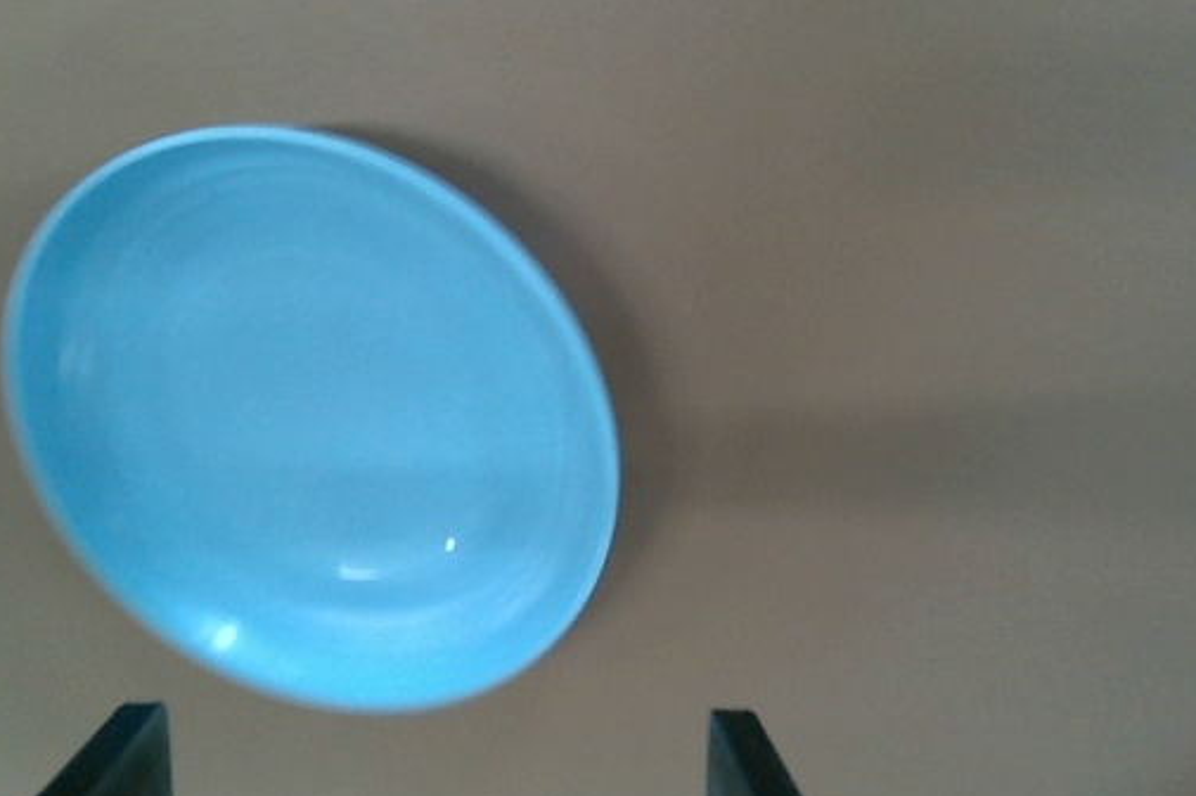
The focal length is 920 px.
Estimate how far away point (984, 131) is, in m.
0.227
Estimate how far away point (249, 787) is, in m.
0.397
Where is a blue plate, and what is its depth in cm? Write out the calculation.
Position in the image: (309, 411)
Opposite edges: (81, 185), (546, 650)
Size in the image = √((546 − 81)² + (650 − 185)²) = 658 px
Actual size ≈ 20.2 cm
Distance from the camera = focal length × actual size ÷ size in the image = 920 × 20.2 ÷ 658 = 28.2 cm
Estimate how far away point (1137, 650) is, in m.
0.278
